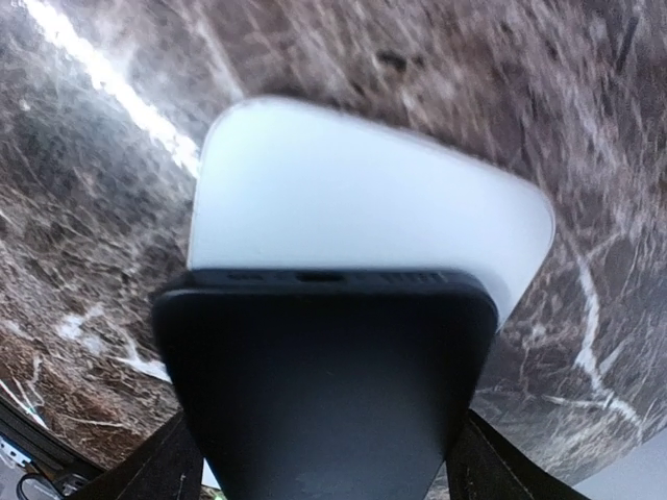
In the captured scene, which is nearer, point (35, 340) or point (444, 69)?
point (444, 69)

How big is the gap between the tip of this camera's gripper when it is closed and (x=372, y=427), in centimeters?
2.1

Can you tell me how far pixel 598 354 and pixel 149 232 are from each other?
0.139 metres

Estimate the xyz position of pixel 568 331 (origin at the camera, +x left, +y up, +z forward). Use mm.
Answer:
(-72, -24, 86)

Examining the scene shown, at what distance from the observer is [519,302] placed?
0.081 metres

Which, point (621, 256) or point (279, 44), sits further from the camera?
point (621, 256)

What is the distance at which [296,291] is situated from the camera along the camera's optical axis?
0.063m

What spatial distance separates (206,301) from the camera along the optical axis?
62 millimetres

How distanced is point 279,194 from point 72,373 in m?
0.105

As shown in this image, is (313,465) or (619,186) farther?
(313,465)

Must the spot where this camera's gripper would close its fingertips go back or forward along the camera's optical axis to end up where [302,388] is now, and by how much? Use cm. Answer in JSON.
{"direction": "back", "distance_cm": 2.1}

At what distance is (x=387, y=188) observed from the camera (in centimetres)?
6.0

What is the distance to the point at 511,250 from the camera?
66mm

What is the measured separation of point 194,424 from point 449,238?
0.074m

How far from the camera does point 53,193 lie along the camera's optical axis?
67 mm

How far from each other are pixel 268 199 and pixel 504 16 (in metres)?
0.055

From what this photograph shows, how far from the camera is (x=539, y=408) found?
0.106m

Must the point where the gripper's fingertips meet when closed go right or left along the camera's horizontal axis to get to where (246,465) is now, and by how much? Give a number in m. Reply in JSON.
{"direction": "left", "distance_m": 0.022}

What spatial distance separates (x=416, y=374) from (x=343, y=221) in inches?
1.44

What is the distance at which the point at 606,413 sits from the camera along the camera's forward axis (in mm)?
114

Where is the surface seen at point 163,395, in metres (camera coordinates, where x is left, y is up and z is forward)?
(0.052, -0.047, 0.101)

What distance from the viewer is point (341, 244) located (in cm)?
6.5

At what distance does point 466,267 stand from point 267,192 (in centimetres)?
4.1

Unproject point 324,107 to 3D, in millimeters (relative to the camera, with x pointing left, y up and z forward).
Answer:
(0, 25, 59)

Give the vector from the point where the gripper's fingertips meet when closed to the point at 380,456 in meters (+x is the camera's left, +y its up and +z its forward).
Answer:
(-0.015, -0.004, -0.008)
